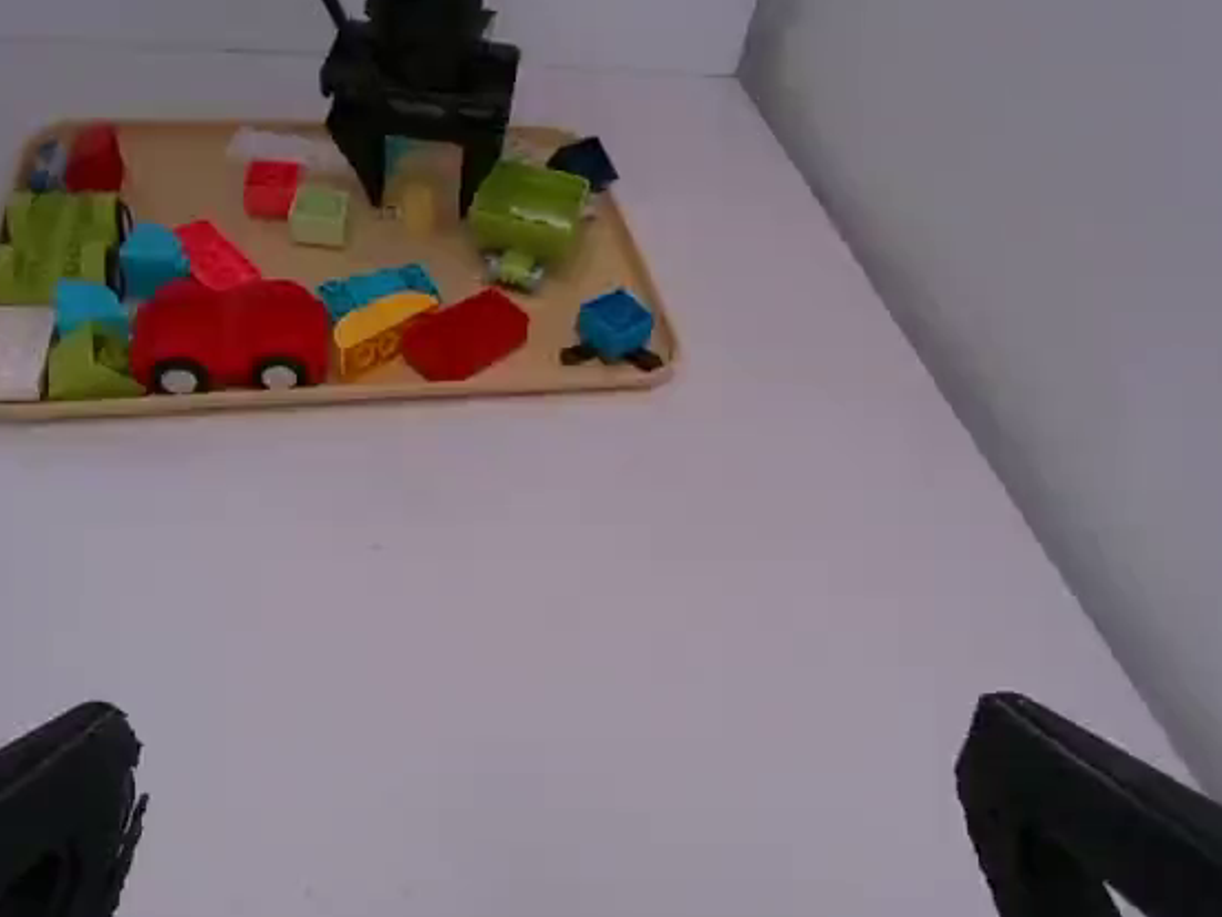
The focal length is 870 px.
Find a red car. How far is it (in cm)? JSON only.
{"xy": [202, 339], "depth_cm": 42.6}
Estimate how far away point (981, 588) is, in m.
0.434
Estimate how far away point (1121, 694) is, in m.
0.404
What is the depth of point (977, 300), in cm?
53.2
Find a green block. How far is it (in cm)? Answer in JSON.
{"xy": [319, 209], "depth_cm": 52.8}
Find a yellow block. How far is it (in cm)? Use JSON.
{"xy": [370, 331], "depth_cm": 44.6}
